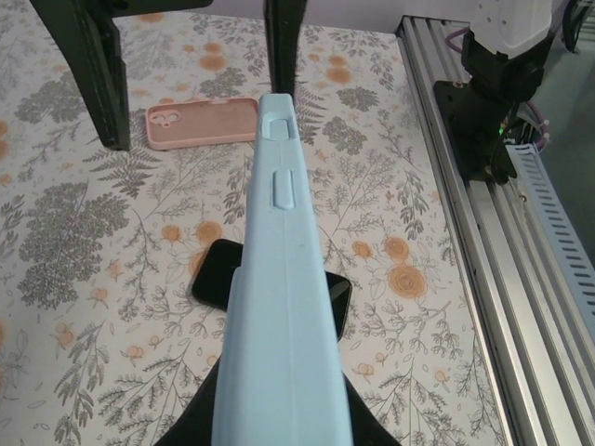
Roughly how far is the spot at (62, 237) from the spot at (440, 402) in the actual scene? (in cm)
39.3

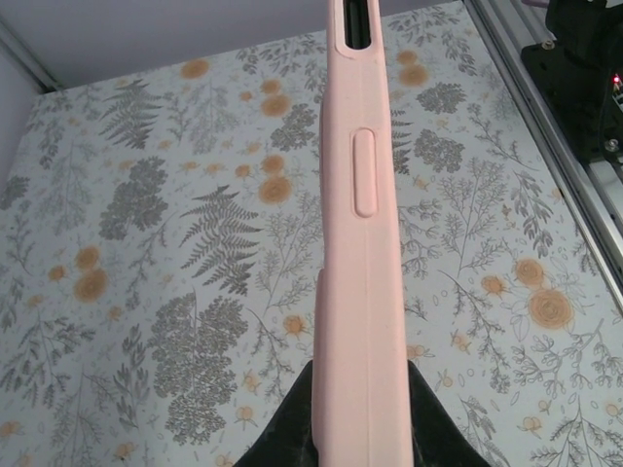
Roughly how far is the spot at (403, 110) from the spot at (422, 366) in the actual scene? (in cm)
32.8

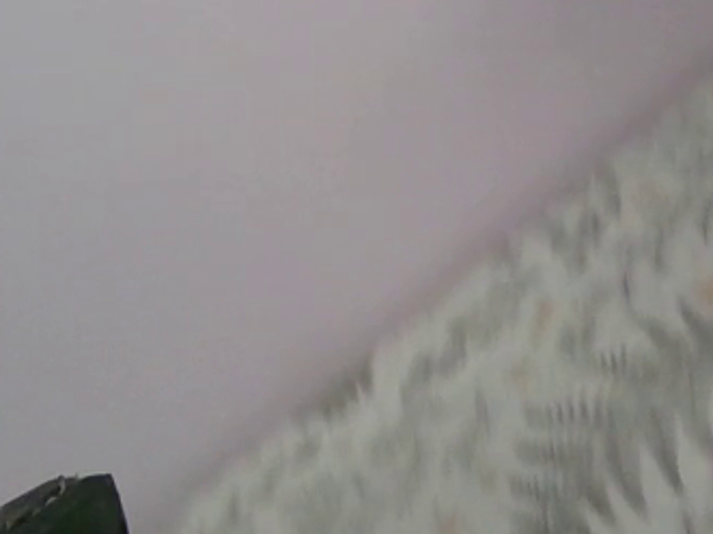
Roughly how far is the spot at (462, 341) from the spot at (621, 97) in the actual scene? (in cm)
18.3

